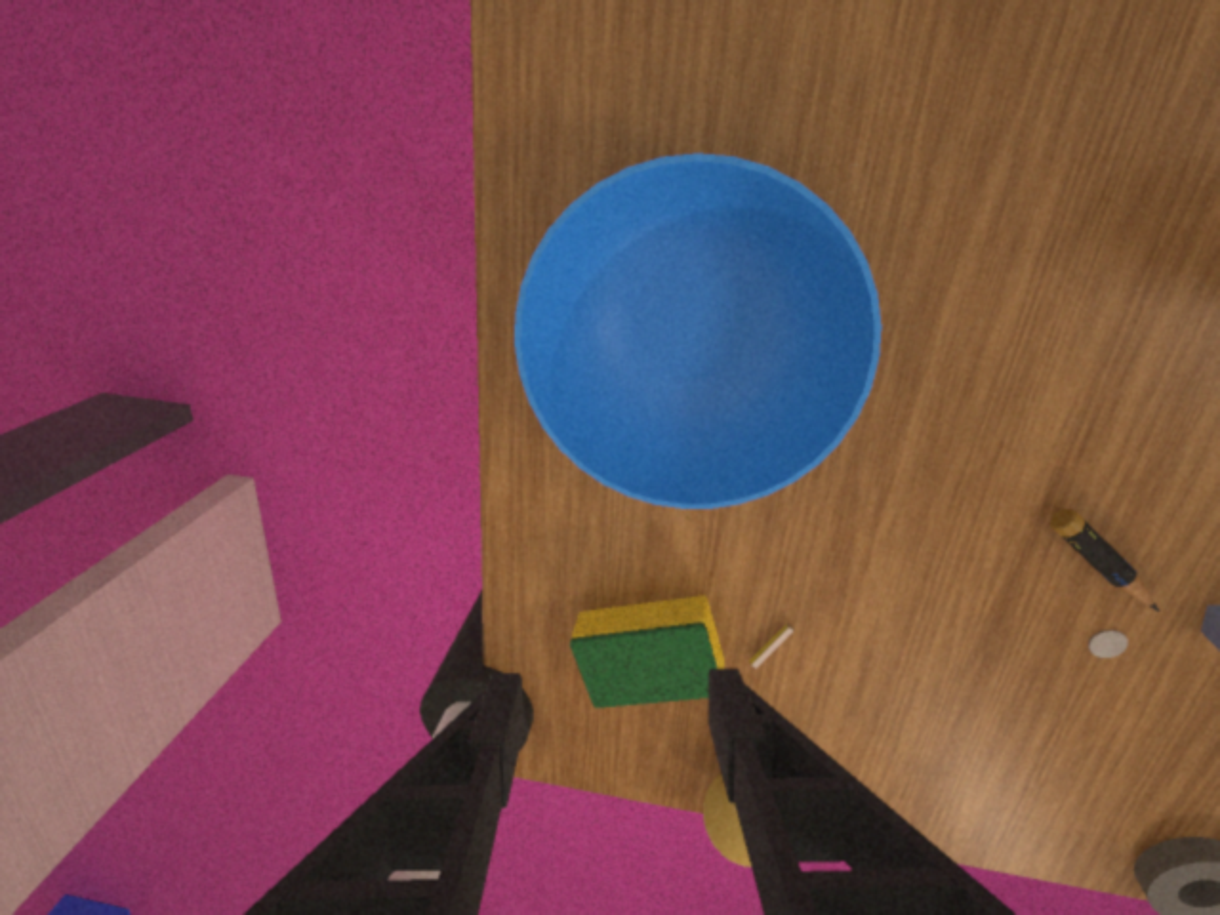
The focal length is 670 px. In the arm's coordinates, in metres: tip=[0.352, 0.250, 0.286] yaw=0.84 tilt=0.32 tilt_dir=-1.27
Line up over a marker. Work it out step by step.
Marker: pixel (1100, 553)
Spot straight below the gripper: (686, 354)
Gap right in the picture ≈ 0.243 m
Gap up in the picture ≈ -0.107 m
Picture right, in the arm's axes = (cos(yaw), sin(yaw)) = (cos(0.84), sin(0.84)) = (0.667, 0.745)
Picture up, in the arm's axes = (-sin(yaw), cos(yaw)) = (-0.745, 0.667)
Move = gap right × picture right + gap up × picture up = 0.243 × (0.667, 0.745) + (-0.107) × (-0.745, 0.667) = (0.242, 0.110) m
Target = tip + move = (0.352, 0.250) + (0.242, 0.110) = (0.594, 0.360) m
Length of the move = √(0.242² + 0.110²) = 0.266 m
Lined up already (within 0.02 m)? 0.266 ≥ 0.02, so no
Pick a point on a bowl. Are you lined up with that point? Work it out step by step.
Bowl: pixel (698, 330)
Spot straight below the gripper: (686, 354)
Gap right in the picture ≈ 0.006 m
Gap up in the picture ≈ 0.015 m
Picture right, in the arm's axes = (cos(yaw), sin(yaw)) = (cos(0.84), sin(0.84)) = (0.667, 0.745)
Picture up, in the arm's axes = (-sin(yaw), cos(yaw)) = (-0.745, 0.667)
Move = gap right × picture right + gap up × picture up = 0.006 × (0.667, 0.745) + 0.015 × (-0.745, 0.667) = (-0.007, 0.014) m
Target = tip + move = (0.352, 0.250) + (-0.007, 0.014) = (0.345, 0.264) m
Length of the move = √((-0.007)² + 0.014²) = 0.016 m
Lined up (within 0.02 m)? 0.016 < 0.02, so yes
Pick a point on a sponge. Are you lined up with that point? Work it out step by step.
Sponge: pixel (647, 652)
Spot straight below the gripper: (686, 354)
Gap right in the picture ≈ -0.018 m
Gap up in the picture ≈ -0.197 m
Picture right, in the arm's axes = (cos(yaw), sin(yaw)) = (cos(0.84), sin(0.84)) = (0.667, 0.745)
Picture up, in the arm's axes = (-sin(yaw), cos(yaw)) = (-0.745, 0.667)
Move = gap right × picture right + gap up × picture up = -0.018 × (0.667, 0.745) + (-0.197) × (-0.745, 0.667) = (0.135, -0.145) m
Target = tip + move = (0.352, 0.250) + (0.135, -0.145) = (0.487, 0.105) m
Length of the move = √(0.135² + (-0.145)²) = 0.198 m
Lined up (within 0.02 m)? 0.198 ≥ 0.02, so no
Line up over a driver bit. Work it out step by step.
Driver bit: pixel (771, 645)
Spot straight below the gripper: (686, 354)
Gap right in the picture ≈ 0.065 m
Gap up in the picture ≈ -0.205 m
Picture right, in the arm's axes = (cos(yaw), sin(yaw)) = (cos(0.84), sin(0.84)) = (0.667, 0.745)
Picture up, in the arm's axes = (-sin(yaw), cos(yaw)) = (-0.745, 0.667)
Move = gap right × picture right + gap up × picture up = 0.065 × (0.667, 0.745) + (-0.205) × (-0.745, 0.667) = (0.196, -0.088) m
Target = tip + move = (0.352, 0.250) + (0.196, -0.088) = (0.548, 0.162) m
Length of the move = √(0.196² + (-0.088)²) = 0.215 m
Lined up already (within 0.02 m)? 0.215 ≥ 0.02, so no
